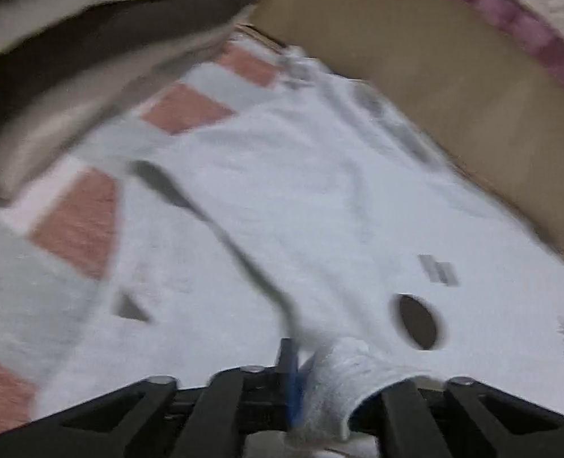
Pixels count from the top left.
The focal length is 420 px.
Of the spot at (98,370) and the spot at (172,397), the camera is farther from the spot at (98,370).
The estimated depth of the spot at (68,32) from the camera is 17.9 centimeters.
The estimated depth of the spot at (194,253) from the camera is 23.4 centimeters.
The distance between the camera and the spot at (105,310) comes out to 18.6 centimeters.
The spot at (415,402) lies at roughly 8.0 centimeters from the camera.
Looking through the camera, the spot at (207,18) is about 30.8 centimeters away.
